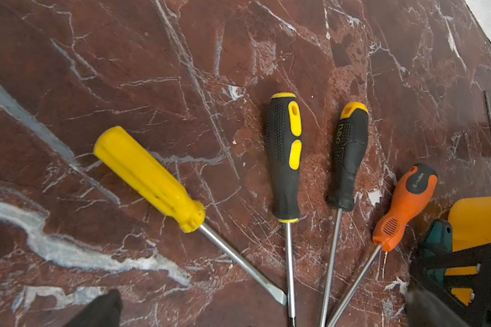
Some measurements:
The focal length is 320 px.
If the photo were rotated 180 degrees, which side would the yellow-handled near <150, 180> end up on, right or left?
Answer:
right
To slide the yellow-handled near <150, 180> away from the black-and-yellow near <284, 154>, which way do I push it, left or right, from the camera's view?
Answer:
left
